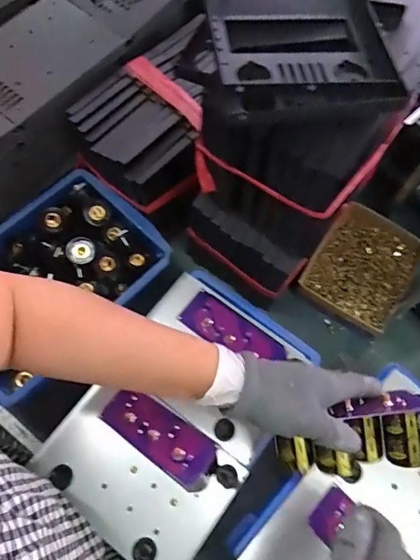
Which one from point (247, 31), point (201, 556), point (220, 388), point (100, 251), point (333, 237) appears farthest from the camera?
point (333, 237)

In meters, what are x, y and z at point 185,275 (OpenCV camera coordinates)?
(-0.033, -0.005, 0.570)

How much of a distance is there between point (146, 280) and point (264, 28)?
0.31 m

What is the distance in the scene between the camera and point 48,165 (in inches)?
24.88

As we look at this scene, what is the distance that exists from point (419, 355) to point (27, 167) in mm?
654

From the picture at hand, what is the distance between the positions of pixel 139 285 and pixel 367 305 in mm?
331

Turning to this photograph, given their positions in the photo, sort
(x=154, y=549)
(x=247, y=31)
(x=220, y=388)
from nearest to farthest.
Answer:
(x=220, y=388) < (x=247, y=31) < (x=154, y=549)

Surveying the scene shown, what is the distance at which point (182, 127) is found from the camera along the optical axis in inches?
22.58

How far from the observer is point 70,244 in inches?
23.95

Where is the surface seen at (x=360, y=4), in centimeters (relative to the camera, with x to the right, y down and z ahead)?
(14.0, -25.7, 41.3)

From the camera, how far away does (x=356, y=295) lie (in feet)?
2.10

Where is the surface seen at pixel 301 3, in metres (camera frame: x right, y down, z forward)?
(0.088, -0.266, 0.425)

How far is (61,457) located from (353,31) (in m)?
0.53

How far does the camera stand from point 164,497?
0.47 metres

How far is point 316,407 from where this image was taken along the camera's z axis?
344 millimetres

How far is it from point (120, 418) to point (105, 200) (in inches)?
11.80

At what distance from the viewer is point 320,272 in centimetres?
65.7

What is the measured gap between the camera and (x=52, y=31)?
2.015 ft

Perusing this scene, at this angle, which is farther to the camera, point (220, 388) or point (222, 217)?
point (222, 217)

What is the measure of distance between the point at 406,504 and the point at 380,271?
0.32 meters

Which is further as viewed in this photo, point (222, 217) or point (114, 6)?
point (114, 6)

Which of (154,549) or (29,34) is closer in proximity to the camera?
(154,549)

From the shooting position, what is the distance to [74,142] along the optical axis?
2.048 feet
